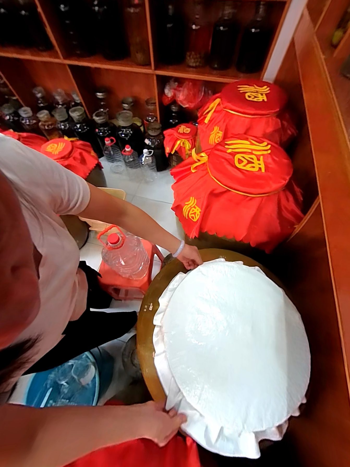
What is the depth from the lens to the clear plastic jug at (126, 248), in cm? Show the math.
Opposite edges: (119, 227), (119, 275)
Actual size across the view ≈ 21.8 cm
Size in pixels = 275 − 227 = 48 px
Focal length ≈ 170 px
Depth = focal length × actual size ÷ size in pixels = 170 × 21.8 ÷ 48 = 77.2 cm
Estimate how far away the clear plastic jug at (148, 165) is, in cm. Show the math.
Opposite edges: (145, 148), (151, 181)
Actual size across the view ≈ 32.5 cm
Size in pixels = √((151 − 145)² + (181 − 148)²) = 34 px
Depth = focal length × actual size ÷ size in pixels = 170 × 32.5 ÷ 34 = 162.5 cm
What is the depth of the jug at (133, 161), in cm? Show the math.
Opposite edges: (126, 144), (137, 182)
Actual size across the view ≈ 37.9 cm
Size in pixels = √((137 − 126)² + (182 − 144)²) = 40 px
Depth = focal length × actual size ÷ size in pixels = 170 × 37.9 ÷ 40 = 161.1 cm
